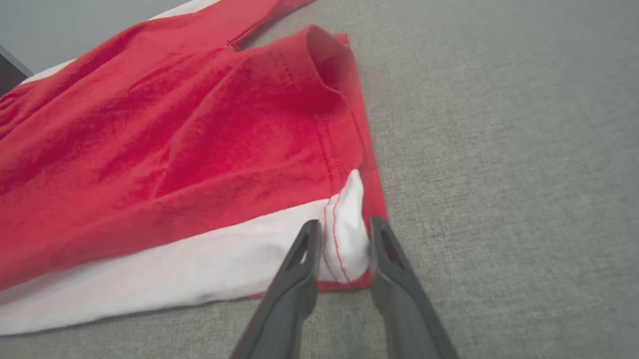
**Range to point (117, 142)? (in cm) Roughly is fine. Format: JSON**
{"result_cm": 18}

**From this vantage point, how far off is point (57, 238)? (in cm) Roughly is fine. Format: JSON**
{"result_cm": 14}

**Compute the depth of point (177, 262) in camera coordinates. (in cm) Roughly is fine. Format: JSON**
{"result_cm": 13}

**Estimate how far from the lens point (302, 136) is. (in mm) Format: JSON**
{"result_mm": 137}

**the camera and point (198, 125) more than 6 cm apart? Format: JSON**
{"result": true}

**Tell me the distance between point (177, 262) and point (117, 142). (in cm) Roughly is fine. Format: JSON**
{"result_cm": 9}

